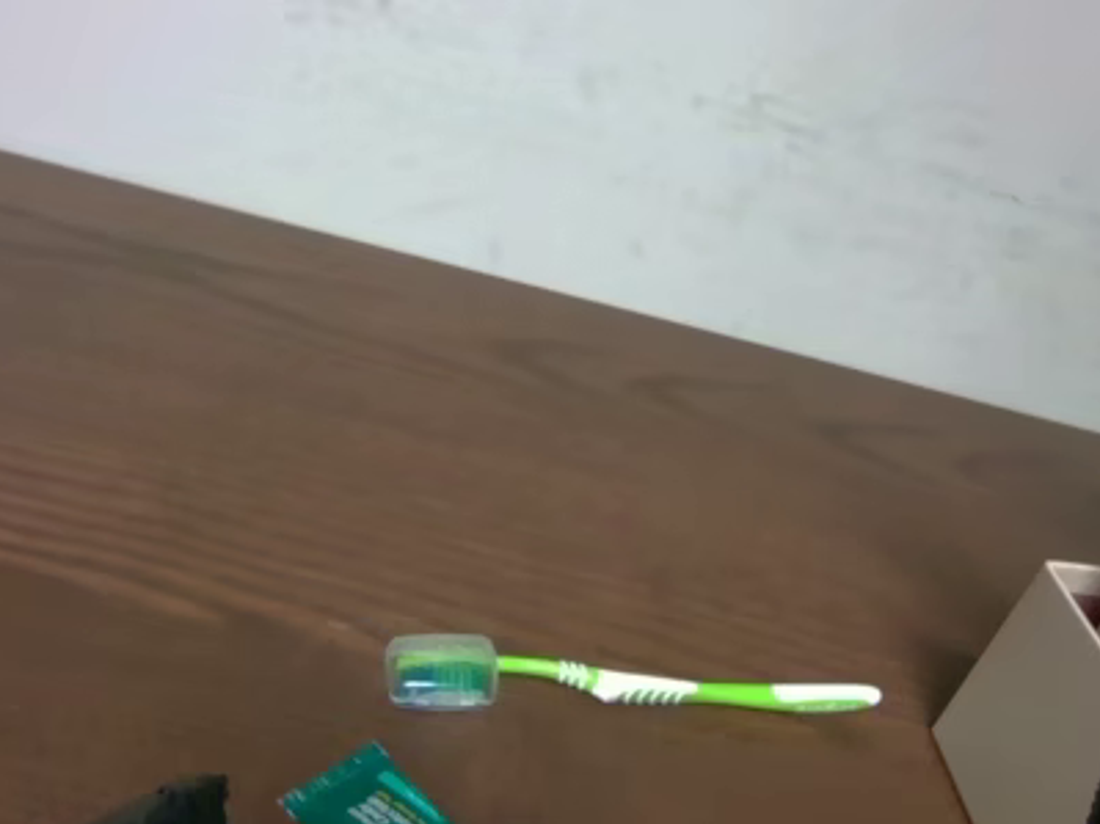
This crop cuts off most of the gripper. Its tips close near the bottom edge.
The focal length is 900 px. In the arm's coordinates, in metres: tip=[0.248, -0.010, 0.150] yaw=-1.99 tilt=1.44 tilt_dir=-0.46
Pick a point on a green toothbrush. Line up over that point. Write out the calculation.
Green toothbrush: at (445, 665)
Going straight down, the gripper lands: below the image
Offset right in the image ≈ -0.025 m
Offset up in the image ≈ 0.162 m
Image right, in the arm's axes = (cos(yaw), sin(yaw)) = (cos(-1.99), sin(-1.99)) = (-0.407, -0.913)
Image up, in the arm's axes = (-sin(yaw), cos(yaw)) = (0.913, -0.407)
Move = offset right * image right + offset up * image up = -0.025 * (-0.407, -0.913) + 0.162 * (0.913, -0.407) = (0.158, -0.043) m
New position = tip + move = (0.248, -0.010) + (0.158, -0.043) = (0.406, -0.053) m
Length of the move = sqrt(0.158^2 + (-0.043)^2) = 0.164 m
Lined up before the move (within 0.02 m)? 0.164 >= 0.02, so no
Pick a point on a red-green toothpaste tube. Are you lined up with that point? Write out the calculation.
Red-green toothpaste tube: at (370, 814)
Going straight down, the gripper lands: below the image
Offset right in the image ≈ -0.035 m
Offset up in the image ≈ 0.100 m
Image right, in the arm's axes = (cos(yaw), sin(yaw)) = (cos(-1.99), sin(-1.99)) = (-0.407, -0.913)
Image up, in the arm's axes = (-sin(yaw), cos(yaw)) = (0.913, -0.407)
Move = offset right * image right + offset up * image up = -0.035 * (-0.407, -0.913) + 0.100 * (0.913, -0.407) = (0.106, -0.009) m
New position = tip + move = (0.248, -0.010) + (0.106, -0.009) = (0.354, -0.019) m
Length of the move = sqrt(0.106^2 + (-0.009)^2) = 0.106 m
Lined up (within 0.02 m)? 0.106 >= 0.02, so no
